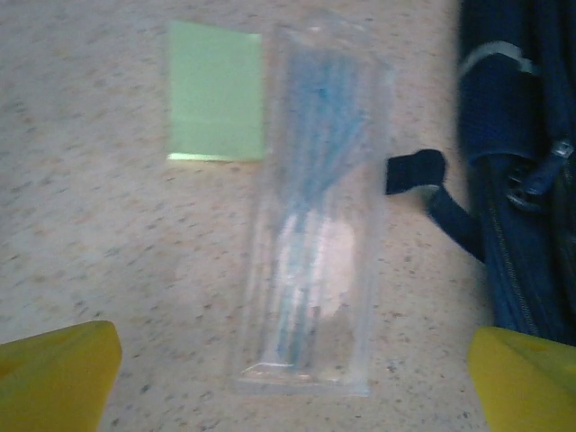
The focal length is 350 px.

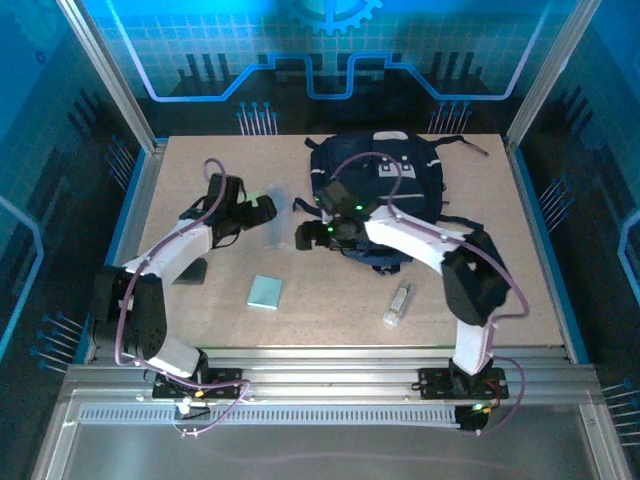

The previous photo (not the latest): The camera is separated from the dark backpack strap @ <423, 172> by 216 mm.
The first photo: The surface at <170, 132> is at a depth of 185 mm.
